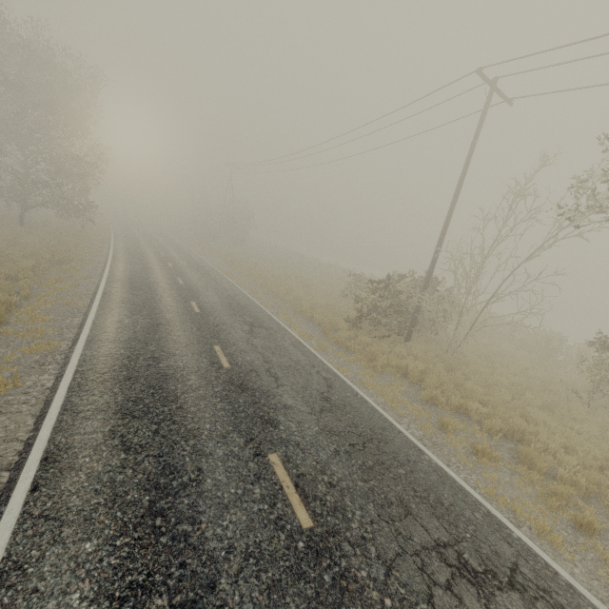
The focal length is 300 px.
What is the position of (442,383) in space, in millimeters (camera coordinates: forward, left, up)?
(11406, -5151, -2976)

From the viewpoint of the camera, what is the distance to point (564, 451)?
8859mm

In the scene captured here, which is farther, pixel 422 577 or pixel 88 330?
pixel 88 330

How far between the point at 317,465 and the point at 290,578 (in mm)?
1996

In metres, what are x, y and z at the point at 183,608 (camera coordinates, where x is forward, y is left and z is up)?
(3.27, 1.30, -3.27)

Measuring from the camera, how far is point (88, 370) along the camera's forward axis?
730cm

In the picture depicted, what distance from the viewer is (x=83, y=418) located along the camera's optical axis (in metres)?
5.75

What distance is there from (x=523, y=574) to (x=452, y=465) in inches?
94.6

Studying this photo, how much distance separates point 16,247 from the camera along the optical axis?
17375 mm

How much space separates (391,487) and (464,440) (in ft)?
11.6

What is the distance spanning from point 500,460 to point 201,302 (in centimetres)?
1249

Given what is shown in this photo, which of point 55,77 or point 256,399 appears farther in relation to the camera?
point 55,77

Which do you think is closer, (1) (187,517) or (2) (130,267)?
(1) (187,517)

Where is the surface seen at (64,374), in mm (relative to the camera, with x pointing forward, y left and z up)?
(7027, 5545, -1614)

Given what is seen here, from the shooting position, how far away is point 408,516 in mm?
5020

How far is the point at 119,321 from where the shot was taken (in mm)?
10430

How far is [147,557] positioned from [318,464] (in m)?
2.95

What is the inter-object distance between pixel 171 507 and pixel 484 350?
56.1 feet

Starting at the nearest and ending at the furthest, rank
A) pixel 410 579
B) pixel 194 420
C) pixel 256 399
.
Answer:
pixel 410 579, pixel 194 420, pixel 256 399

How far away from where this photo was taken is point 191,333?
10484mm

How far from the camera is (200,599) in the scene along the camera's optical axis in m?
3.37

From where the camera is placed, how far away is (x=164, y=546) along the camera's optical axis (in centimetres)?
383

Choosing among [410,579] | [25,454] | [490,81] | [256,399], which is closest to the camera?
[410,579]
